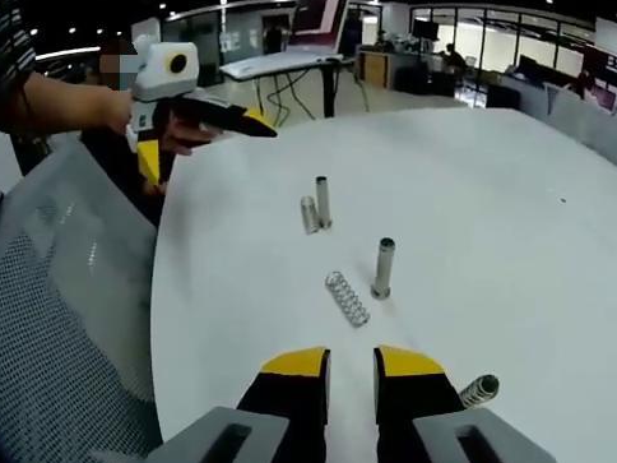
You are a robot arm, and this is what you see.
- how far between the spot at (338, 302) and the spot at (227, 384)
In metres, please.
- Close to 0.113 m.
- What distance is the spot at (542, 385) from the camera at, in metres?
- 0.122 m, roughly.
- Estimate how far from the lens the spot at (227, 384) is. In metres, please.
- That's 0.170 m.
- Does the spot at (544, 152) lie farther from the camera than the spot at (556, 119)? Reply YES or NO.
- NO
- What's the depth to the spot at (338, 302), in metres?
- The depth is 0.220 m.
